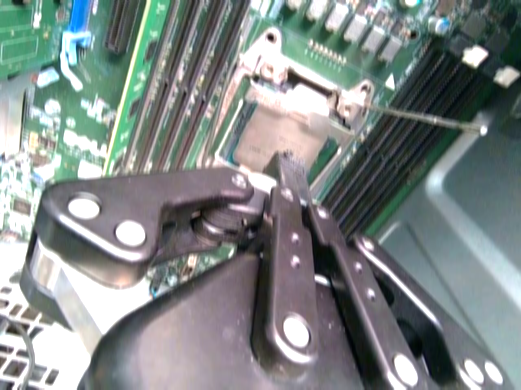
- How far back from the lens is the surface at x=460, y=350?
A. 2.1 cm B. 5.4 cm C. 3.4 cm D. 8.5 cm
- D
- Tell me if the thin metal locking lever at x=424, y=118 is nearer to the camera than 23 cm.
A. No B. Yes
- B
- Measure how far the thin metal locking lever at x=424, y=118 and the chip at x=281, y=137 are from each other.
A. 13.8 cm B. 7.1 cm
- B
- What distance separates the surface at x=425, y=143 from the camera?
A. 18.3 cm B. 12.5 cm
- A
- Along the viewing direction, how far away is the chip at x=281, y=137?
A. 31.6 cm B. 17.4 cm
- B
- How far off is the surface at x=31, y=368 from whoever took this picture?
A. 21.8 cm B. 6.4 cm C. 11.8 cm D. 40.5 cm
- A
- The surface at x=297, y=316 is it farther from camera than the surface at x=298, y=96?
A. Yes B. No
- B
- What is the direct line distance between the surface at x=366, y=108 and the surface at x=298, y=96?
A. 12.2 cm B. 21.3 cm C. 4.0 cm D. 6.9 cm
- C
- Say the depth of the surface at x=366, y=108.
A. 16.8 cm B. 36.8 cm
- A
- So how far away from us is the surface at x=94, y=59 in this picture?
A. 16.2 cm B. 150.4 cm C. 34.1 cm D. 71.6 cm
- A
